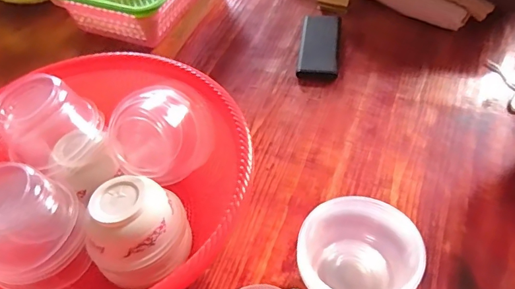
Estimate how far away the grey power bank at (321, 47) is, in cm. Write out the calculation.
Opposite edges: (321, 15), (316, 79)
Real size ≈ 10.5 cm
Size in the image = √((321 - 316)² + (79 - 15)²) = 64 px
Focal length ≈ 430 px
Depth = focal length × real size / size in the image = 430 × 10.5 / 64 = 70.5 cm
